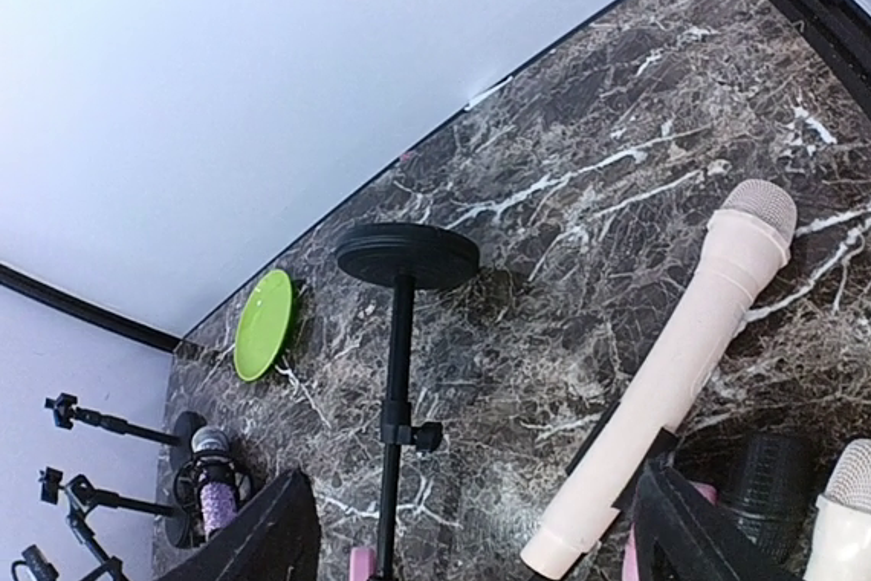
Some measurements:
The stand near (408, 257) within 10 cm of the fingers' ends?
no
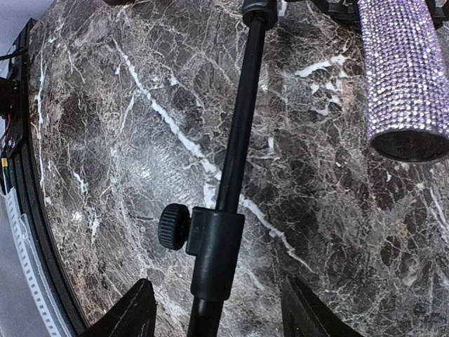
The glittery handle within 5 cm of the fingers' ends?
no
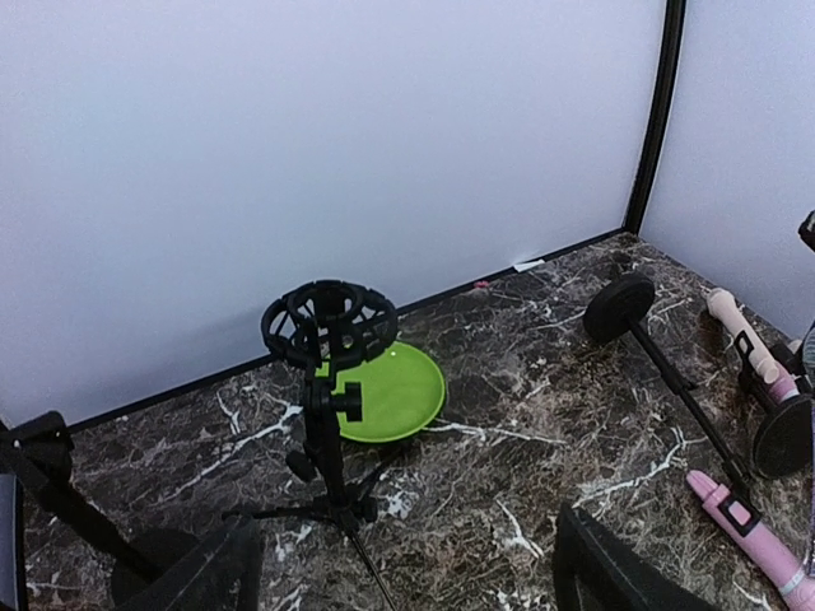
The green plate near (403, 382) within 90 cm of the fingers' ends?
yes
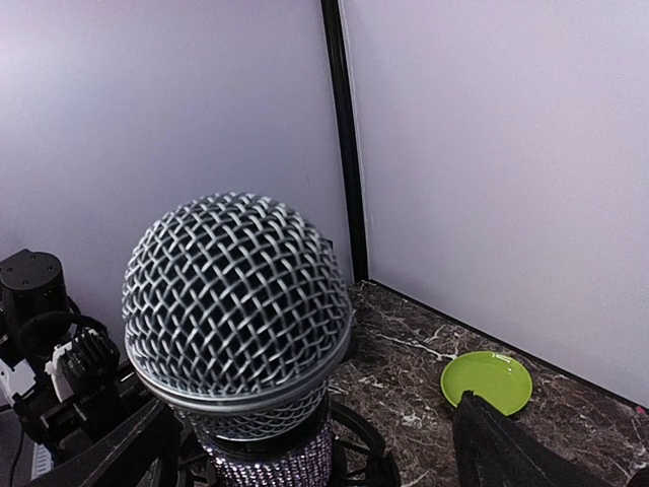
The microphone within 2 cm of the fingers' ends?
no
